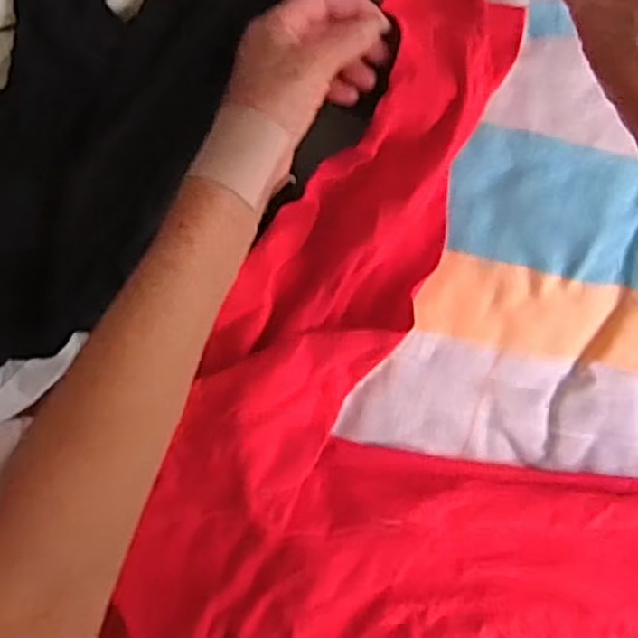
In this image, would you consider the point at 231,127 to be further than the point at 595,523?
No

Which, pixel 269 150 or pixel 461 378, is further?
pixel 461 378

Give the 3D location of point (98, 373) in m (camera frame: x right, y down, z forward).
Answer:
(-0.089, 0.019, 0.303)

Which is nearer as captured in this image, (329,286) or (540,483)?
(329,286)

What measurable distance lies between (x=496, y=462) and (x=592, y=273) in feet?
0.513

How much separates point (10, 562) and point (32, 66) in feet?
0.875

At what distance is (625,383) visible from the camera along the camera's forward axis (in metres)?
0.540

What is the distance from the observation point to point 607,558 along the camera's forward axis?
1.830 feet

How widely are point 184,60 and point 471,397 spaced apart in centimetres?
31.2

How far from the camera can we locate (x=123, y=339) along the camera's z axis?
1.009 feet

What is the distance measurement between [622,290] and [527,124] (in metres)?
0.146

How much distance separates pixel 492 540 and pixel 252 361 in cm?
21.7

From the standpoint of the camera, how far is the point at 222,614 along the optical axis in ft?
1.749

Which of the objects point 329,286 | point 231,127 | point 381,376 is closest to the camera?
point 231,127

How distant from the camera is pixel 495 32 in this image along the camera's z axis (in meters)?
0.427

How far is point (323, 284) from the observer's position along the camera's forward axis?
466 millimetres

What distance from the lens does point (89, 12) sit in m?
0.396

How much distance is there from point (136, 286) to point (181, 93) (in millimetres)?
152

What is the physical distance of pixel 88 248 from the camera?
42.0 centimetres

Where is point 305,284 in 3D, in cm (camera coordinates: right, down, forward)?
(-0.8, -2.6, 47.0)

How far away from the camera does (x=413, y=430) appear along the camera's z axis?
1.759ft

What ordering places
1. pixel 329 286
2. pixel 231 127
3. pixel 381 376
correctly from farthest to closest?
pixel 381 376
pixel 329 286
pixel 231 127

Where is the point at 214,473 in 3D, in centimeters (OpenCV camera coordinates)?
(-6.7, 9.4, 49.2)
